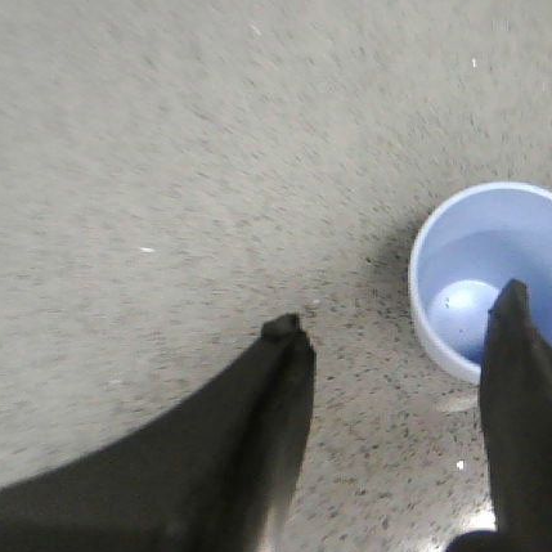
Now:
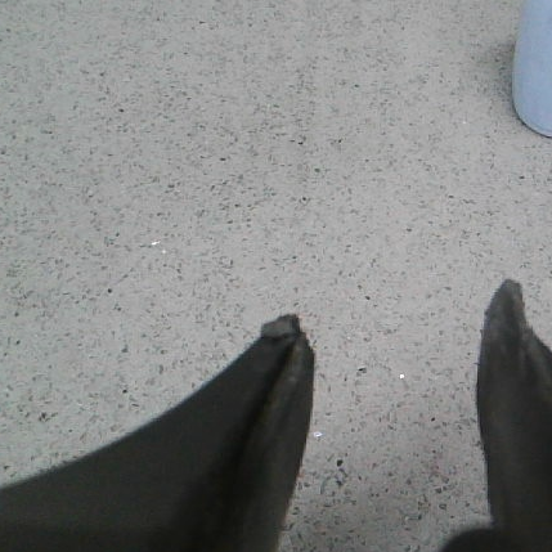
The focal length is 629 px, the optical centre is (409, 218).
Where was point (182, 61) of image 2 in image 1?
[13, 345]
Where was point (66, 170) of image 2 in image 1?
out of view
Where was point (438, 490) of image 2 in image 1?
out of view
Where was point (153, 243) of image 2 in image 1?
out of view
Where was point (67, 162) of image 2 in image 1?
out of view
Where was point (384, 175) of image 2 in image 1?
hidden
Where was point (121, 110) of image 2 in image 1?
out of view
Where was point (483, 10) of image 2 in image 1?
[378, 176]
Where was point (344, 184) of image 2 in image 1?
hidden
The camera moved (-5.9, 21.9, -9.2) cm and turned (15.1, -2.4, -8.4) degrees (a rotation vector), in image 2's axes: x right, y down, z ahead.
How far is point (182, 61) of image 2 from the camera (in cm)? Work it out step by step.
Match in image 1: (13, 345)
Lens distortion: small
With the camera's turn undone = (13, 345) rotated by (-15.1, 2.4, 8.4) degrees = (-8, 461)
Shift in y = 461 - 61 = 400 px
Pixels from centre = 461 - 218 = 243 px
Depth = (focal length * move down - pixels from centre * move ahead) / shift = (629 * 21.9 - 243 * (-9.2)) / 400 = (13775.1 - (-2235.6)) / 400 = 16010.7 / 400 = 40.0 cm
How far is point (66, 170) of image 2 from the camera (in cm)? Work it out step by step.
Match in image 1: out of view, so can't triangulate
Estimated depth: about 34.7 cm
